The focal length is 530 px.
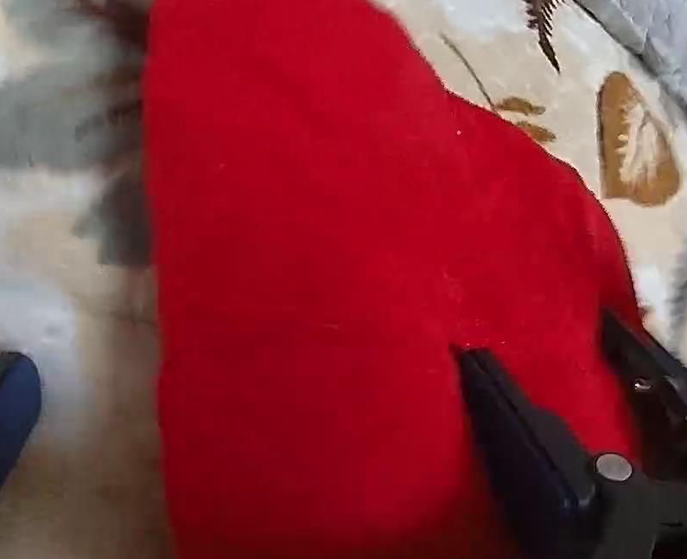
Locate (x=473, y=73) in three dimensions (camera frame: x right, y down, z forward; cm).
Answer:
(7.0, -10.2, 25.3)

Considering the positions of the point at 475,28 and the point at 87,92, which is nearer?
the point at 87,92

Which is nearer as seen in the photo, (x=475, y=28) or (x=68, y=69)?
(x=68, y=69)

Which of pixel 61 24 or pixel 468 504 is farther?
pixel 61 24

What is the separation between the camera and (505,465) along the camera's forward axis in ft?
0.317

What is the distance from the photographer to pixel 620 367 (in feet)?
0.603

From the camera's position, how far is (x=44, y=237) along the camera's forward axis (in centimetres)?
11.5

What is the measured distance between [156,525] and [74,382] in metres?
0.039

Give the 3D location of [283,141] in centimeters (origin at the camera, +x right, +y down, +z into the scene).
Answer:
(-1.3, -3.1, 11.7)

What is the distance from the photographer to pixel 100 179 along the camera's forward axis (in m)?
0.129

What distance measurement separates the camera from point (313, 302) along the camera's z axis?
103mm

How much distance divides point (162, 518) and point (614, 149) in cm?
35.3

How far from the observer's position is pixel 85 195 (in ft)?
0.410

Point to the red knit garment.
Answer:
(353,291)

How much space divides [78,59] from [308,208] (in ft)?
0.296

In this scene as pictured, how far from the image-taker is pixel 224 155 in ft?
0.371

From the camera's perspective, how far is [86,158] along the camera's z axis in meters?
0.128

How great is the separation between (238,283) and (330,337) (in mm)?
21
